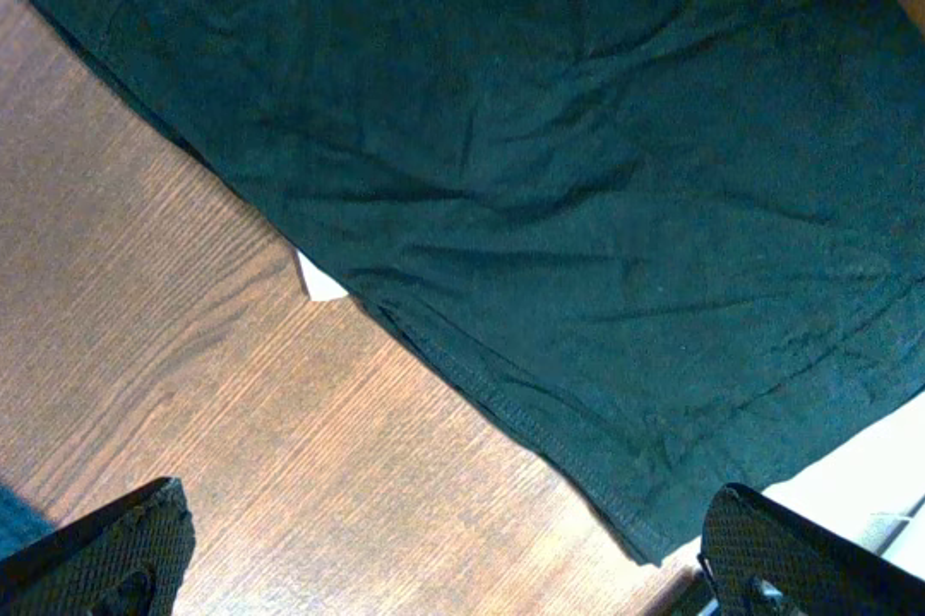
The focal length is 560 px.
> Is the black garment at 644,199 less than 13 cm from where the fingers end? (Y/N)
N
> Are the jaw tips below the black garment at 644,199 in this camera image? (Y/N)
Y
